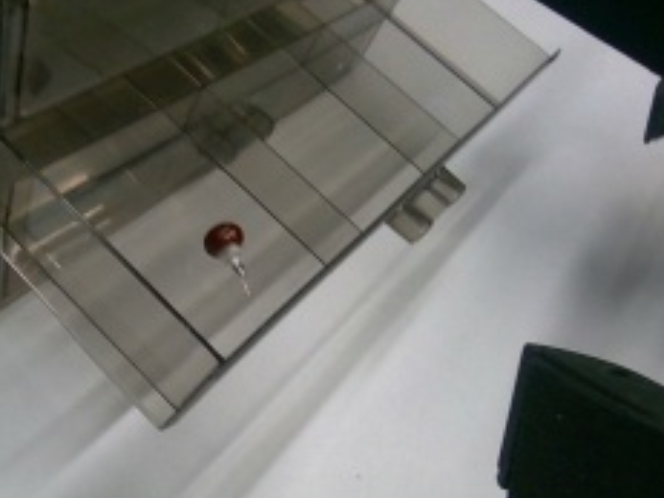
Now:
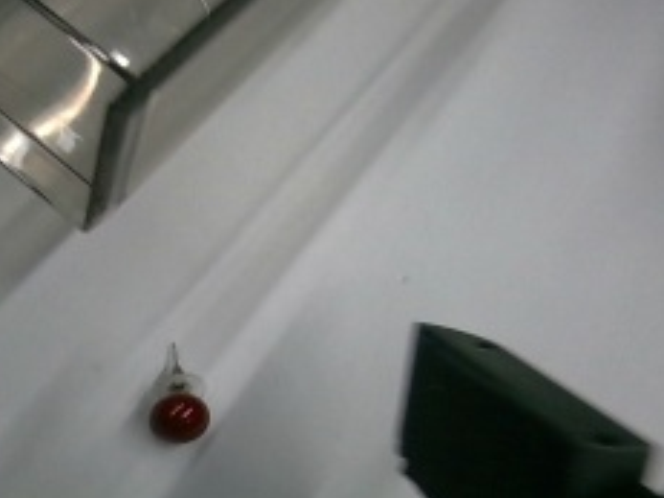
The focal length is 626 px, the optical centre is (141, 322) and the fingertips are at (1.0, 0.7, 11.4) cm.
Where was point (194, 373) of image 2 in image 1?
out of view
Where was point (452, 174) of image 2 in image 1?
[394, 400]
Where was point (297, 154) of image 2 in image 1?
[286, 373]
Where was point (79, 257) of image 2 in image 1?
[129, 433]
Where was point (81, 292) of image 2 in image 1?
[129, 460]
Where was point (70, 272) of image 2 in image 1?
[121, 444]
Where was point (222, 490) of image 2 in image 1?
out of view
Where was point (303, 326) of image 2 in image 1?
out of view
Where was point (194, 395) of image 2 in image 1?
out of view
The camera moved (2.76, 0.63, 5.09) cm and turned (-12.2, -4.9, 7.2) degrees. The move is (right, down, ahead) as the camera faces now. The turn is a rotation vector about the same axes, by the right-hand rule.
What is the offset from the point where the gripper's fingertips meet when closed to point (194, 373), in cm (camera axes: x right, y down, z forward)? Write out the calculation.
In image 1: out of view, so can't triangulate
Estimated depth ≈ 13.1 cm
Right of the camera = (x − centre x) × depth ÷ focal length = (194 − 141) × 13.1 ÷ 626 = 1.1 cm
Down from the camera = (y − centre y) × depth ÷ focal length = (373 − 322) × 13.1 ÷ 626 = 1.1 cm
Offset = (right, down, depth) − fingertips = (1.1, 1.1, 13.1) − (1.0, 0.7, 11.4) = (0.1, 0.4, 1.7) cm
Between the fingers? no
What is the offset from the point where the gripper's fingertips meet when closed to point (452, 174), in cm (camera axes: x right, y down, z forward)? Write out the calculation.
In image 1: (394, 400)
Lens distortion: small
Without the rotation = (394, 400) rotated by (12.2, 4.9, -7.2) degrees = (459, 230)
Disparity in y = 230 − 174 = 56 px
Pixels from centre = 230 − 322 = -92 px
Depth = (focal length × move down − pixels from centre × move ahead) ÷ disparity = (626 × 0.63 − (-92) × 5.09) ÷ 56 = (394.38 − (-468.28)) ÷ 56 = 862.66 ÷ 56 = 15.4 cm
Right of the camera = (x − centre x) × depth ÷ focal length = (452 − 141) × 15.4 ÷ 626 = 7.7 cm
Down from the camera = (y − centre y) × depth ÷ focal length = (174 − 322) × 15.4 ÷ 626 = -3.6 cm
Offset = (right, down, depth) − fingertips = (7.7, -3.6, 15.4) − (1.0, 0.7, 11.4) = (6.7, -4.3, 4.0) cm
Between the fingers? no
